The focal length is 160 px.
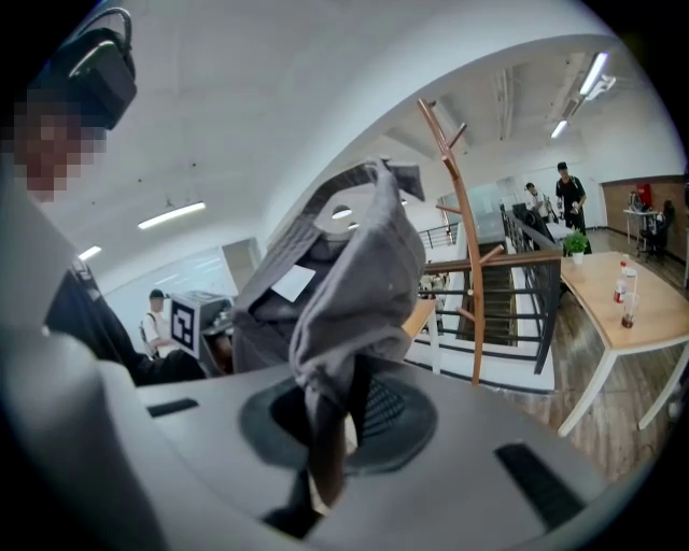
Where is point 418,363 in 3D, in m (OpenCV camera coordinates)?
(0.715, 0.870, 1.382)

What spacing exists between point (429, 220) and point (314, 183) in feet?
19.673

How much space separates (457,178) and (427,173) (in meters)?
6.689

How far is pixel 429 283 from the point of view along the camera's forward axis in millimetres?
8082

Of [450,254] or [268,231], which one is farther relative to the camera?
[450,254]

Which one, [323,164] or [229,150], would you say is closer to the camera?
[323,164]

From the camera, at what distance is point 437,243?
20.717 ft

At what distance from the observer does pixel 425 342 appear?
1.394 meters

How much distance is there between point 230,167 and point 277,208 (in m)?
1.281

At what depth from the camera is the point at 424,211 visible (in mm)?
6181

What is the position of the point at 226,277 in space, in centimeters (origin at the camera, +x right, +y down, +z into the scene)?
(-291.1, 8.1, 349.2)

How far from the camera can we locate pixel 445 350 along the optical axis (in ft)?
4.119

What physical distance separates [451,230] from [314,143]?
6.672 m

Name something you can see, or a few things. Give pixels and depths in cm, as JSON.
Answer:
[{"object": "rack", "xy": [476, 322], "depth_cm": 48.0}]

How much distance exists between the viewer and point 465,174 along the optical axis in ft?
14.773

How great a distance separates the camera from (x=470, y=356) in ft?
3.497

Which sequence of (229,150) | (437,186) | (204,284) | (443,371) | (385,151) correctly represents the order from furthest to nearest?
(437,186) → (385,151) → (204,284) → (229,150) → (443,371)

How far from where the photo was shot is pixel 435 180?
5287mm
